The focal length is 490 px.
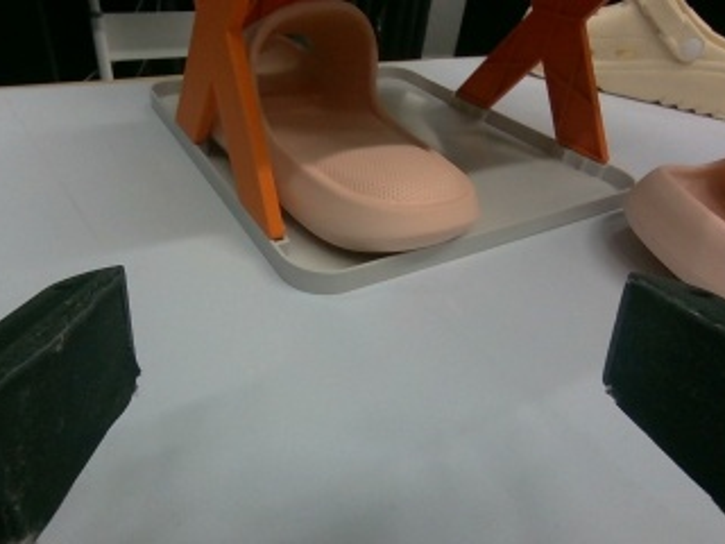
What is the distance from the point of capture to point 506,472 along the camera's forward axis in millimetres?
155

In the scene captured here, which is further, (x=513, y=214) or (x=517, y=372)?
(x=513, y=214)

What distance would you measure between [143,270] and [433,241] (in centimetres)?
12.7

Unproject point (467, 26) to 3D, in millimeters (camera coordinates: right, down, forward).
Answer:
(318, -751, 1525)

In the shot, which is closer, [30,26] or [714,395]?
[714,395]

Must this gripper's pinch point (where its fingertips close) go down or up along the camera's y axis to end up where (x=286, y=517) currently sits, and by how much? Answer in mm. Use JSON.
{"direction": "down", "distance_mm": 60}

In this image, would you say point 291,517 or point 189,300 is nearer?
point 291,517

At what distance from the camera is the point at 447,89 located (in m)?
0.427

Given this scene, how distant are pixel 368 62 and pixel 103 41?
5.514 ft

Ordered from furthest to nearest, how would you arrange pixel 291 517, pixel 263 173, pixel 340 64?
pixel 340 64
pixel 263 173
pixel 291 517

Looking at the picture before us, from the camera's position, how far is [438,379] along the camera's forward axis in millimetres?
181

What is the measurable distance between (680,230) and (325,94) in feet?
0.698

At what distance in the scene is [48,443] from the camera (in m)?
0.064

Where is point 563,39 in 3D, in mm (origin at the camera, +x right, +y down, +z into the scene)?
(130, -152, 331)

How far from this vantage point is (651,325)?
0.083 meters

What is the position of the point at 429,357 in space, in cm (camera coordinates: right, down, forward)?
(2.5, 3.2, 18.9)

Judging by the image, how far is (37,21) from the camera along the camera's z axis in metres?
1.327

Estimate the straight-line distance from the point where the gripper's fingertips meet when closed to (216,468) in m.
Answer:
0.072

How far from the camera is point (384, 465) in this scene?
150 mm

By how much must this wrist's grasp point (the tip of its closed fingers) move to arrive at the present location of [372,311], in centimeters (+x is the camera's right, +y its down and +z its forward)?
(0.3, 0.9, 9.2)

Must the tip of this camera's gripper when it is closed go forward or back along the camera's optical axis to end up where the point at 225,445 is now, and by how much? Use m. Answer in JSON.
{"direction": "forward", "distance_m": 0.033}

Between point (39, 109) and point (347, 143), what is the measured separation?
234 mm

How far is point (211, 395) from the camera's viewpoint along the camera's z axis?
0.527 ft

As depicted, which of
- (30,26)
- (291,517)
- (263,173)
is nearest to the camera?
(291,517)

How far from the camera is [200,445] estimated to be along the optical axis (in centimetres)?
14.6

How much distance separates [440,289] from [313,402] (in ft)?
0.282

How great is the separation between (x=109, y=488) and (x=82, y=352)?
82mm
